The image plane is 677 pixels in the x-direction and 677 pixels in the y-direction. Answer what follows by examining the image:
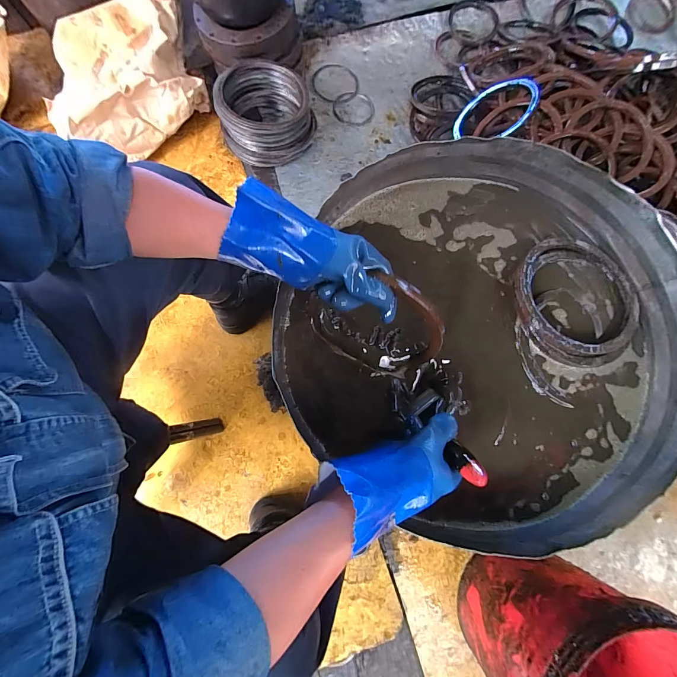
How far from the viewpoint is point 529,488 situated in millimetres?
467

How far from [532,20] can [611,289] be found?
105.3 centimetres

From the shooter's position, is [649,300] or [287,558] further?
[649,300]

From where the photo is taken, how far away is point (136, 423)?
51.8 cm

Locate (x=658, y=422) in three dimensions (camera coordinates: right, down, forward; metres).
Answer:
(0.464, 0.122, 0.478)

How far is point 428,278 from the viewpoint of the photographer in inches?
20.64

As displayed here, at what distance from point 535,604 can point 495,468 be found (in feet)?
0.873

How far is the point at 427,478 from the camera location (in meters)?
0.355

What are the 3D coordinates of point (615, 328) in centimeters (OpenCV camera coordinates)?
(44.2, -1.7, 52.7)

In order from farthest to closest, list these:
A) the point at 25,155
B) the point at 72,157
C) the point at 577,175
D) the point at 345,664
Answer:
the point at 345,664 → the point at 577,175 → the point at 72,157 → the point at 25,155

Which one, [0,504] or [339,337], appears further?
[339,337]

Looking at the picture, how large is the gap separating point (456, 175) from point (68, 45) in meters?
0.920

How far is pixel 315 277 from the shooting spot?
0.378 m

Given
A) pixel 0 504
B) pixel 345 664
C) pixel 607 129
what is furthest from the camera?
pixel 607 129

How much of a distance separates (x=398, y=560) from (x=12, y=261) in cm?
79.4

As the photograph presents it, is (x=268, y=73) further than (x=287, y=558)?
Yes

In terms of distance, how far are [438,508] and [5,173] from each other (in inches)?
21.86

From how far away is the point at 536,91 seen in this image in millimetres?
756

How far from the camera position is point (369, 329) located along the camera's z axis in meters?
0.501

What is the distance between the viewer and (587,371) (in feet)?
1.667

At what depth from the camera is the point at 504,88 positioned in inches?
32.49

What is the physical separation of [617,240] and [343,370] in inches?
19.16

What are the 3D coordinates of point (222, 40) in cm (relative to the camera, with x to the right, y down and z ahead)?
(-28.1, -71.8, 79.5)
